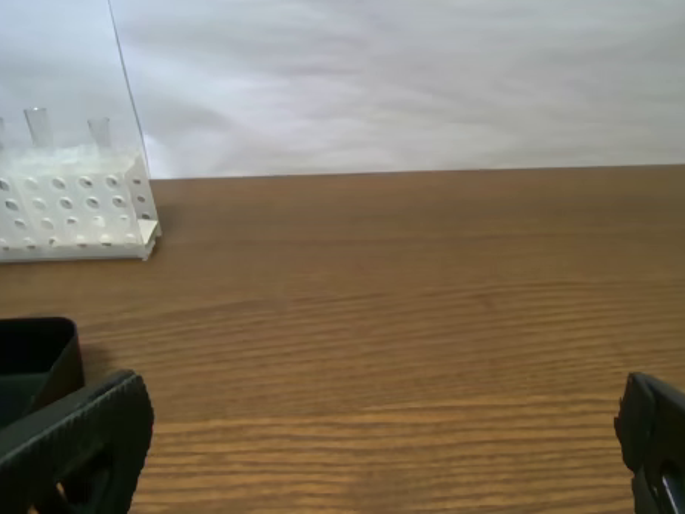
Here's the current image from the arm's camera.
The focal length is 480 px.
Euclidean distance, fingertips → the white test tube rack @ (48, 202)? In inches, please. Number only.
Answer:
17.0
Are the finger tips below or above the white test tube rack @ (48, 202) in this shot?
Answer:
below
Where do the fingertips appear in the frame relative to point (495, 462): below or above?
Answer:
above
